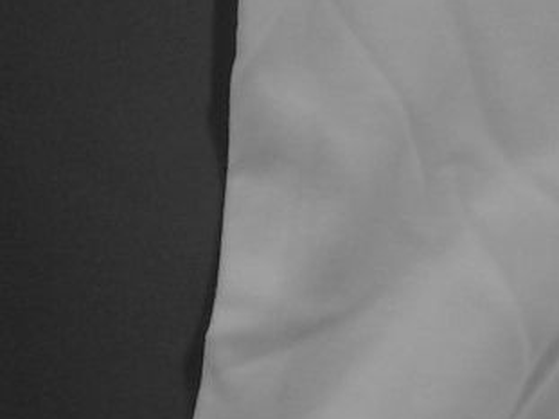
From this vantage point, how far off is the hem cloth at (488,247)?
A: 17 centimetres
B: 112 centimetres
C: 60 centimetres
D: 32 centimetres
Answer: A
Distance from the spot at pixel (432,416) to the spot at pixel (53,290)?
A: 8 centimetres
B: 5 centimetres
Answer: A
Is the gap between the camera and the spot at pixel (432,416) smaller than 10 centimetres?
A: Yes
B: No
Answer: B
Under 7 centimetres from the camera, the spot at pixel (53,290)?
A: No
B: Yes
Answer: A
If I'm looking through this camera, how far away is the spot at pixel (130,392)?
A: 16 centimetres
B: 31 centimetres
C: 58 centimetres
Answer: A
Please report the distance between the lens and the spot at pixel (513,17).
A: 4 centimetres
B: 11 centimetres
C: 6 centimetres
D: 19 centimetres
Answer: D
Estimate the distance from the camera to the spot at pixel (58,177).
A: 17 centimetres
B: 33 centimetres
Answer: A
